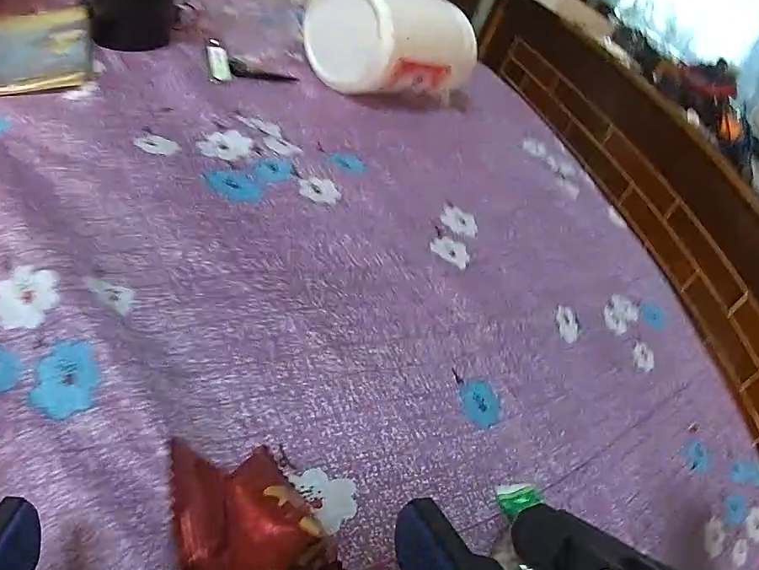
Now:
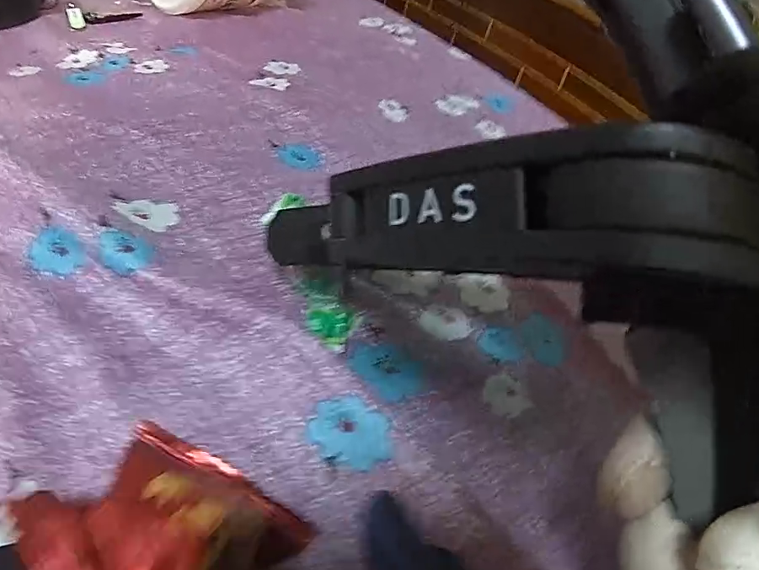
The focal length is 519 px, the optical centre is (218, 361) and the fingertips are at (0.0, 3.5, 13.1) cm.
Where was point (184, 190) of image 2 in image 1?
[364, 456]
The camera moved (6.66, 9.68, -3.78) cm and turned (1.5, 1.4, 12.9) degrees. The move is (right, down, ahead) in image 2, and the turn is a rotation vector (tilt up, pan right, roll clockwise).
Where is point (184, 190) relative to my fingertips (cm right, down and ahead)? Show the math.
In image 1: (364, 456)
Lens distortion: small
Corrected for the turn = (364, 456) rotated by (-1.5, -1.4, -12.9) degrees = (370, 436)
Parallax in y = 436 − 190 = 246 px
Pixels from centre = 436 − 361 = 75 px
Depth = (focal length × move down − pixels from centre × move ahead) / parallax = (519 × 9.68 − 75 × (-3.78)) / 246 = (5023.92 − (-283.5)) / 246 = 5307.42 / 246 = 21.6 cm
Right of the camera ≈ -1.5 cm
Down from the camera ≈ -7.4 cm
Offset = (right, down, depth) − fingertips = (-1.5, -7.4, 21.6) − (0.0, 3.5, 13.1) = (-1.5, -10.9, 8.5) cm
If I closed now, would that point be between the fingertips? no
